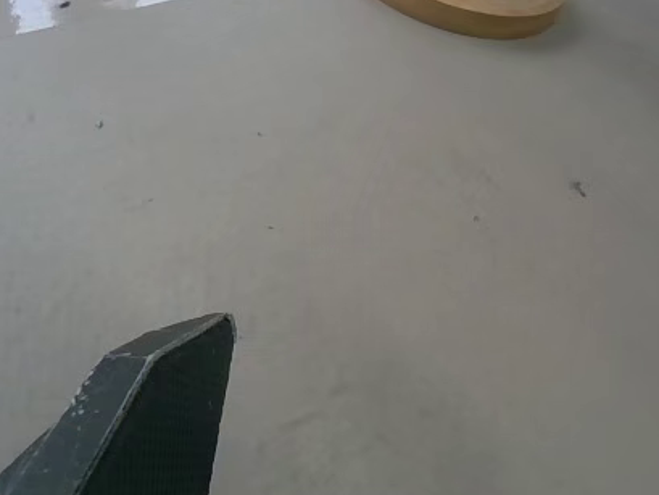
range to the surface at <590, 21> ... 32.8 centimeters
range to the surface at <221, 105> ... 22.5 centimeters
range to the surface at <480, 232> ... 20.4 centimeters
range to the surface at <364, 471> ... 14.4 centimeters
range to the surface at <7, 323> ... 15.8 centimeters
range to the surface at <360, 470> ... 14.4 centimeters
